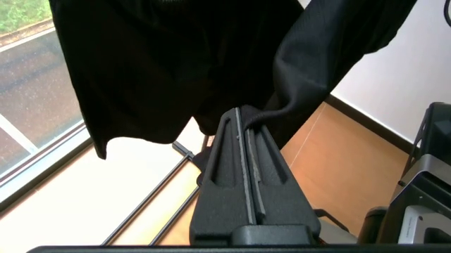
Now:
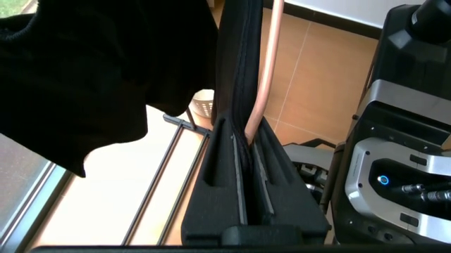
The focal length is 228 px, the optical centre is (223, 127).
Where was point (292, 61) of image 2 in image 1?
[304, 132]
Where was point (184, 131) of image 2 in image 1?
[188, 163]
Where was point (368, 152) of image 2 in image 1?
[421, 218]
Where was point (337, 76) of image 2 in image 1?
[343, 158]
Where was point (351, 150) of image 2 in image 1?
[401, 212]
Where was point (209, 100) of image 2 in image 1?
hidden
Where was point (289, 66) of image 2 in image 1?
[301, 135]
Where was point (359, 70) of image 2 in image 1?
[363, 158]
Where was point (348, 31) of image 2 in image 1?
[357, 122]
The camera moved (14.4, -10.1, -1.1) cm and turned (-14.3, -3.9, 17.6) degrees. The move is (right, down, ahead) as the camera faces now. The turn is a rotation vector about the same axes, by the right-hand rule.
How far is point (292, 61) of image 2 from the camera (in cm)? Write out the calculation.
In image 1: (304, 132)
Lens distortion: small
Without the rotation = (304, 132) rotated by (14.3, 3.9, -17.6) degrees = (314, 45)
Disparity in x = 314 - 292 = 22 px
Pixels from centre = 314 - 223 = 91 px
Depth = (focal length * move right - pixels from centre * move ahead) / disparity = (228 * 14.4 - 91 * (-1.1)) / 22 = (3283.2 - (-100.1)) / 22 = 3383.3 / 22 = 153.8 cm
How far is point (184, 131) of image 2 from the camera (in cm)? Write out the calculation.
In image 1: (188, 163)
Lens distortion: small
Without the rotation = (188, 163) rotated by (14.3, 3.9, -17.6) degrees = (208, 113)
Disparity in x = 208 - 184 = 24 px
Pixels from centre = 208 - 223 = -15 px
Depth = (focal length * move right - pixels from centre * move ahead) / disparity = (228 * 14.4 - (-15) * (-1.1)) / 24 = (3283.2 - 16.5) / 24 = 3266.7 / 24 = 136.1 cm
